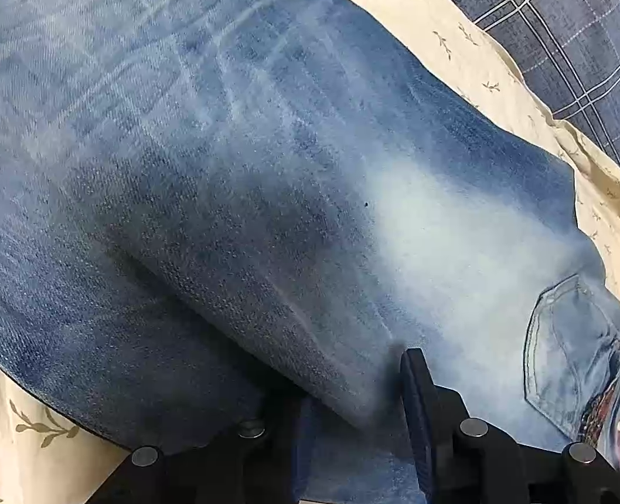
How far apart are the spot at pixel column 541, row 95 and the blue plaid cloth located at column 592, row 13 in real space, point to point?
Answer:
Approx. 145 mm.
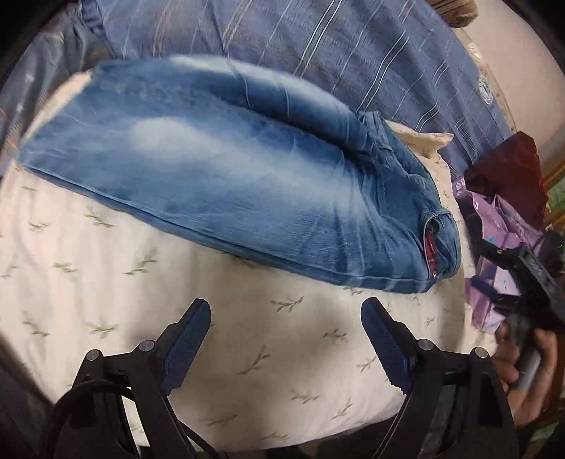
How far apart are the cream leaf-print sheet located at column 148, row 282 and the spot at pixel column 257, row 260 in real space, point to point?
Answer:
Approx. 105 mm.
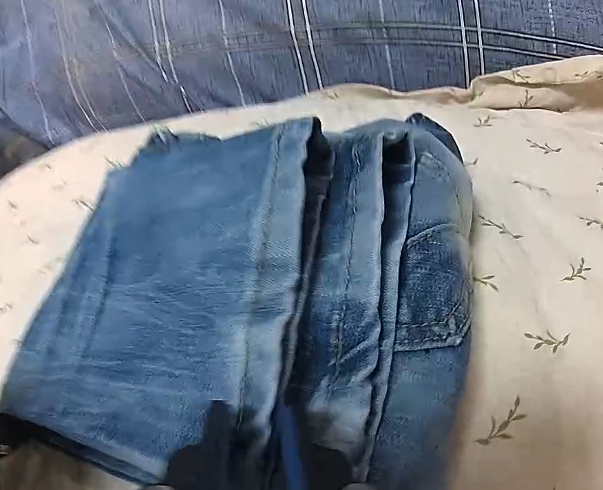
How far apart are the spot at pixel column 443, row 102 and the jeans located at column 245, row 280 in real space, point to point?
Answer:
Approx. 295 mm.
